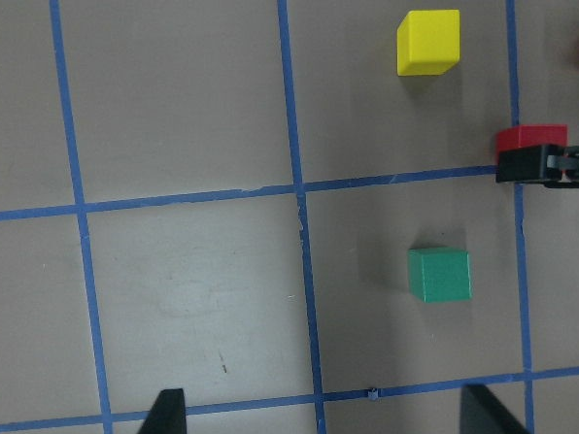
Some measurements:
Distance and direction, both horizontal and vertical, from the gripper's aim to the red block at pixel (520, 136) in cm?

right by 21.7 cm, then up by 12.1 cm

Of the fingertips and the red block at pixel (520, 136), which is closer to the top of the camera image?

the red block at pixel (520, 136)

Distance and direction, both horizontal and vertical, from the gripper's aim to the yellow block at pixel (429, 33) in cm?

right by 12.4 cm, then up by 21.8 cm

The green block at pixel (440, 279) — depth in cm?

about 45.0 cm

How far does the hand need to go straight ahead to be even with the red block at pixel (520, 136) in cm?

about 29.9 cm

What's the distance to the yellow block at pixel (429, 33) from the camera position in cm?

about 43.0 cm

